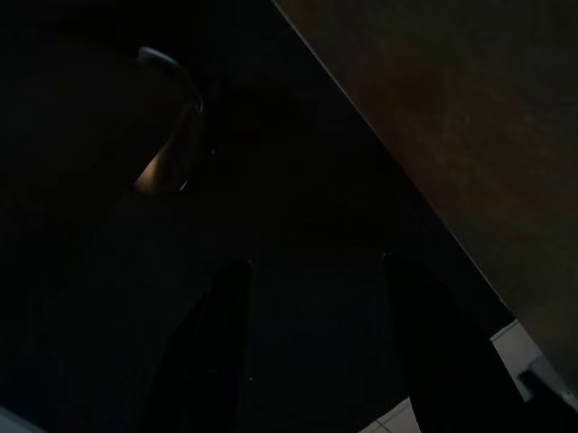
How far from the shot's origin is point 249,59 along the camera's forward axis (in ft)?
1.927

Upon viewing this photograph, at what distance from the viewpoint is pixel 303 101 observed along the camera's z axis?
61.2 cm

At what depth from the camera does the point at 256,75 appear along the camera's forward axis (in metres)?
0.591

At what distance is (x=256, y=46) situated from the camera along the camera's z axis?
58.4 centimetres
